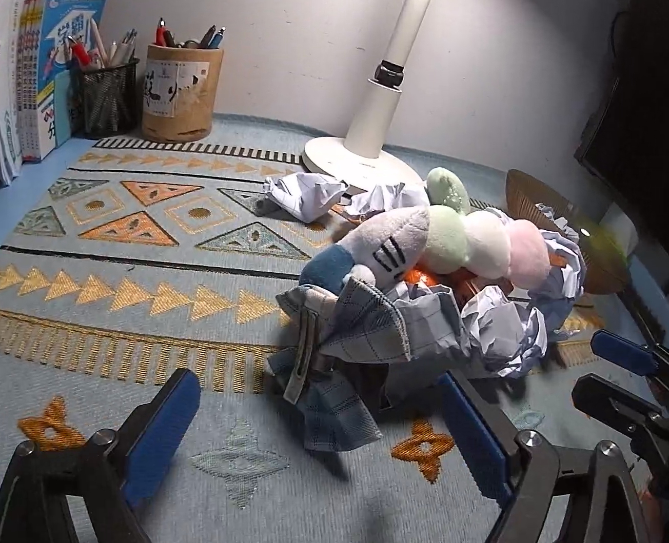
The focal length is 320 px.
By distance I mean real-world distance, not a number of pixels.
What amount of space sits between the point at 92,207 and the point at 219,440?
0.740 feet

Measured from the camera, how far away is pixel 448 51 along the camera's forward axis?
0.373 metres

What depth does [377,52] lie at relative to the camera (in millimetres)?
371

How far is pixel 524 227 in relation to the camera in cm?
21.0

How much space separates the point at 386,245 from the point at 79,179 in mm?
305

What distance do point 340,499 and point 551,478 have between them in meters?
0.108

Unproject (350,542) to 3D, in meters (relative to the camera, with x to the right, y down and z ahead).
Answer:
(0.010, 0.126, 0.107)

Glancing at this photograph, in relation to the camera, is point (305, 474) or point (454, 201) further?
point (454, 201)

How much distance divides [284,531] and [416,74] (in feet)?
1.737

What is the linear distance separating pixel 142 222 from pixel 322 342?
183 mm

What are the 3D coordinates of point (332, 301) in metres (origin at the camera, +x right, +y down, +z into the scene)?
(-0.001, 0.012, 0.129)

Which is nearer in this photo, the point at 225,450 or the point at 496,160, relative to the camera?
the point at 225,450

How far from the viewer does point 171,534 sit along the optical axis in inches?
3.39

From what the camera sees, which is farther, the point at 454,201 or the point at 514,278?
the point at 454,201

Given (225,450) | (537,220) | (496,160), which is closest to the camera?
(225,450)

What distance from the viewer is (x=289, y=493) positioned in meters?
0.119

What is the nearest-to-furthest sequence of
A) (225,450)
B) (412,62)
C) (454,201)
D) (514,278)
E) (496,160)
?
(225,450)
(514,278)
(454,201)
(412,62)
(496,160)

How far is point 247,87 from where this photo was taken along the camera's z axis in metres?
0.381

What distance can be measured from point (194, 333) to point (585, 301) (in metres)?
0.507

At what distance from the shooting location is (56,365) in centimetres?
11.7

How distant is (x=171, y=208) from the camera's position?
240 mm

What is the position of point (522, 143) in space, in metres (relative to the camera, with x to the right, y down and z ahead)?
(0.365, -0.250, 0.497)

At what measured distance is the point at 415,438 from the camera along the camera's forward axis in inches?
6.25
